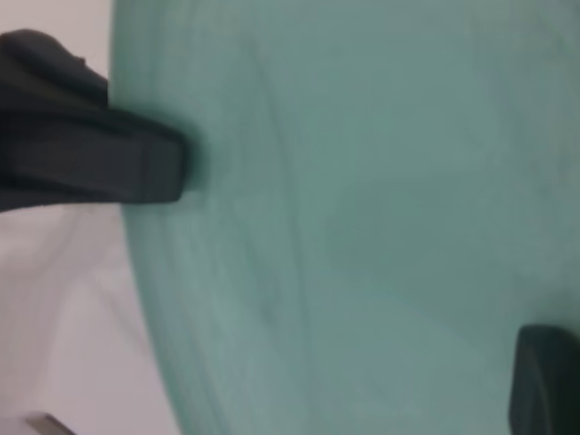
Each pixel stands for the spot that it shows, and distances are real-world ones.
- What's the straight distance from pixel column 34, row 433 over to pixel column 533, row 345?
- ~0.444 m.
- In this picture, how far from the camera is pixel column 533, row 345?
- ~0.115 m.
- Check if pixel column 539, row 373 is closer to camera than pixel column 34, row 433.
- Yes.
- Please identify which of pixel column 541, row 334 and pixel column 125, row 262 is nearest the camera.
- Pixel column 541, row 334.
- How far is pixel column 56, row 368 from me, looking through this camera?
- ~0.490 m.
